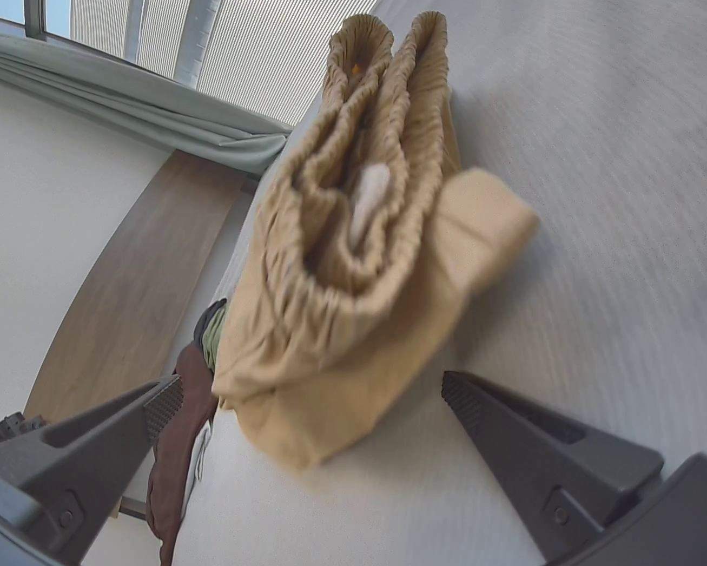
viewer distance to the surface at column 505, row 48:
10.2 centimetres
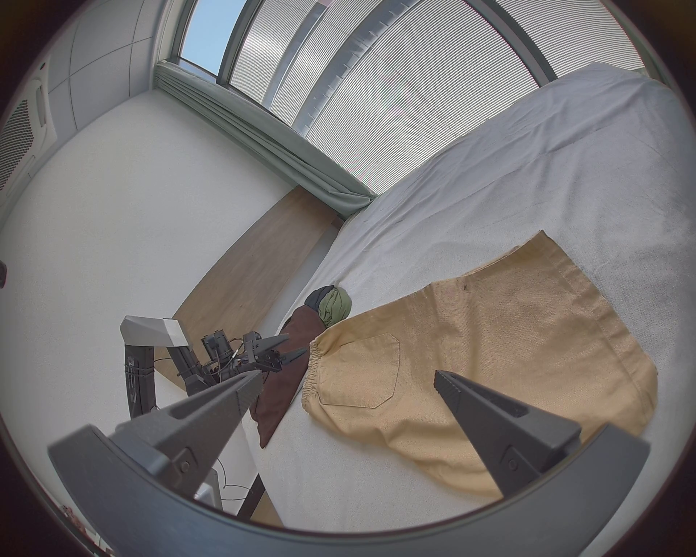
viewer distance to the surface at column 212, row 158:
102.8 centimetres
